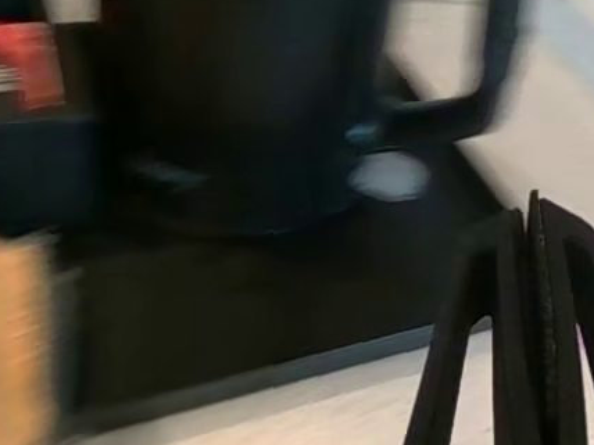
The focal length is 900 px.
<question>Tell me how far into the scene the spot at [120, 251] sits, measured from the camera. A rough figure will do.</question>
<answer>39 cm.</answer>
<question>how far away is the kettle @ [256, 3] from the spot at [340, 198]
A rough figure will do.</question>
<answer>11 cm.</answer>
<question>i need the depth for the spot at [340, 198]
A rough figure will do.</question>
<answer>42 cm.</answer>
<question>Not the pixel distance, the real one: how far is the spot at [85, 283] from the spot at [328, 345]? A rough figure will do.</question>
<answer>10 cm.</answer>
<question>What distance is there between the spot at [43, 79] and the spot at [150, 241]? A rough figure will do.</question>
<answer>8 cm.</answer>
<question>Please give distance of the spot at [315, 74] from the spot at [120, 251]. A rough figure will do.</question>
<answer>11 cm.</answer>
